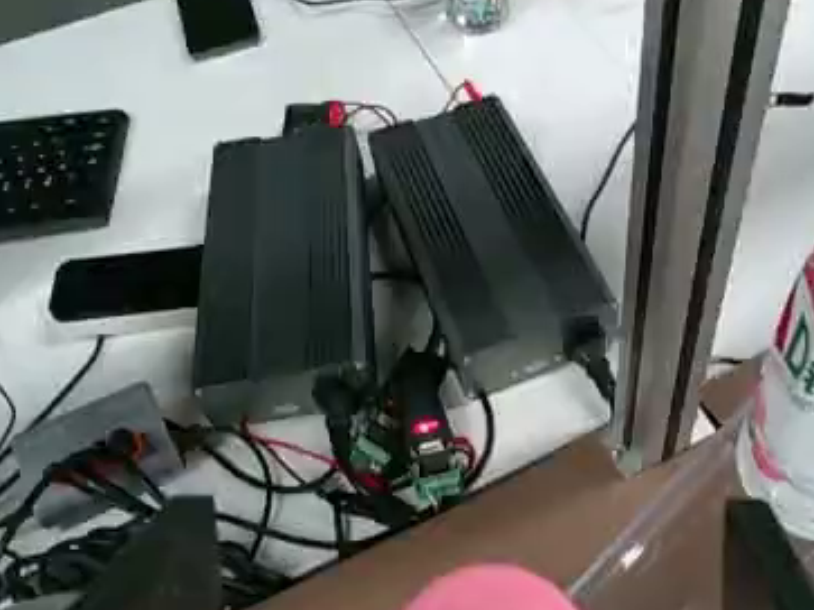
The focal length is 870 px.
In the left-right direction, how far is the metal post at pixel (720, 16) from the fingers?
A: right: 2.9 inches B: left: 2.9 inches
A
Advance the TCP 2.7 inches along its approach direction: would it remain short of the metal post at pixel (720, 16)?
A: Yes B: No
A
In the camera on the hand, the metal post at pixel (720, 16) is how much up or down from the gripper center line?
A: down: 4.1 inches B: up: 4.1 inches
B
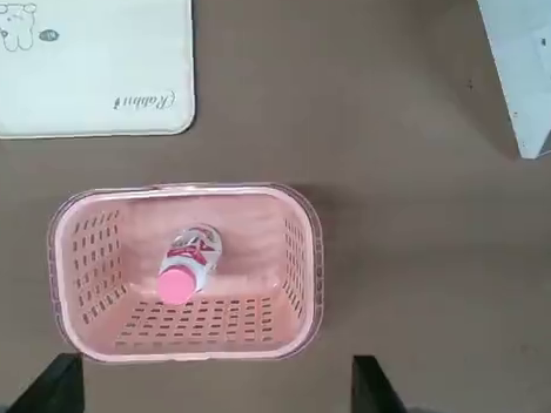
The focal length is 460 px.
In the left-right direction, how far is the pink basket at pixel (186, 331) from the fingers?
A: left: 2.9 inches B: right: 2.9 inches
A
Advance the TCP 6 inches along its approach direction: would it remain short of the pink basket at pixel (186, 331)?
A: No B: Yes
B
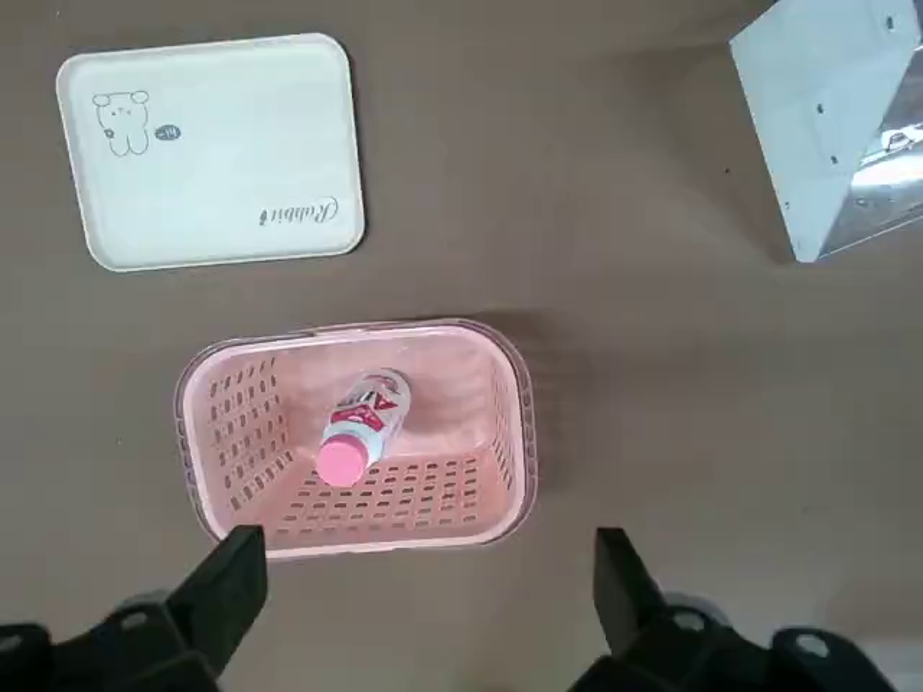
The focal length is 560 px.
In the left-right direction, how far is the bottle at pixel (359, 426) from the fingers?
A: left: 3.3 inches B: right: 3.3 inches
A
Advance the TCP 9 inches along its approach direction: would it remain short of the bottle at pixel (359, 426)?
A: Yes B: No
A
